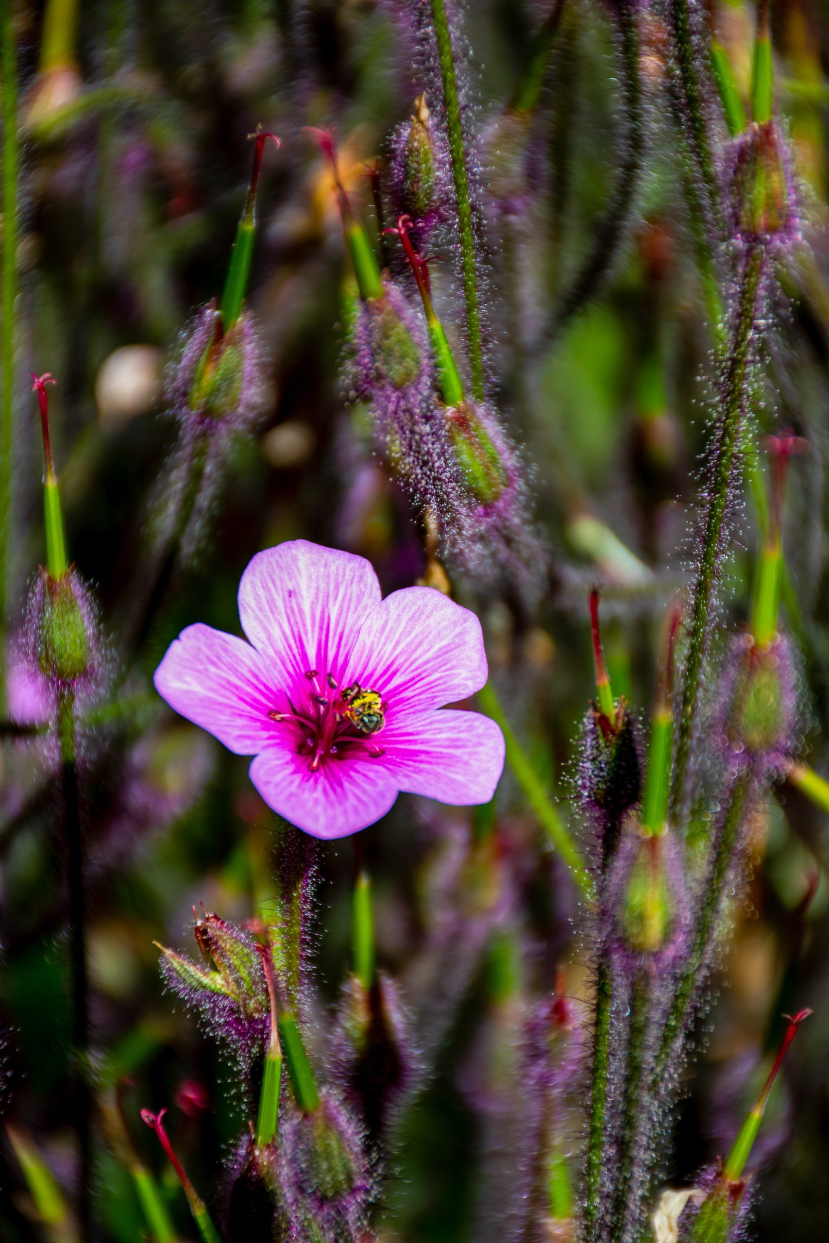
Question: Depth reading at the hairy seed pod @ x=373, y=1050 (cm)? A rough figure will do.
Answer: approx. 14 centimetres

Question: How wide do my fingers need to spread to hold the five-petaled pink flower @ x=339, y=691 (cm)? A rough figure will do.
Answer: approx. 3 centimetres

